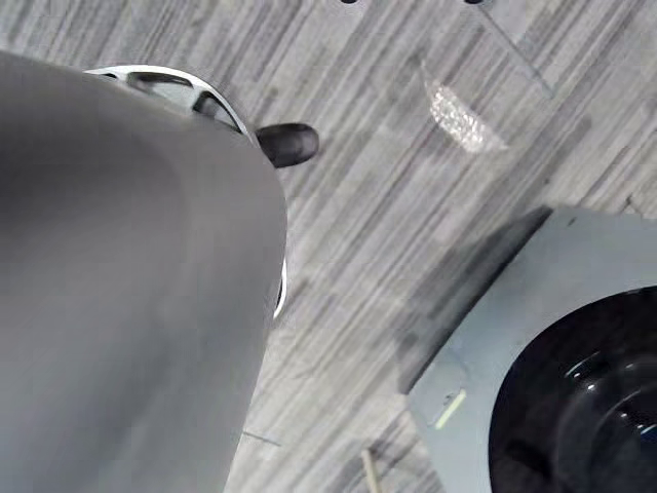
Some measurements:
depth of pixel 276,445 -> 31.6 in
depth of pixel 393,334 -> 29.0 in
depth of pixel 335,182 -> 24.8 in
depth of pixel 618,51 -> 23.5 in
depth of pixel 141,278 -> 2.4 in
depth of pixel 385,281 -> 27.5 in
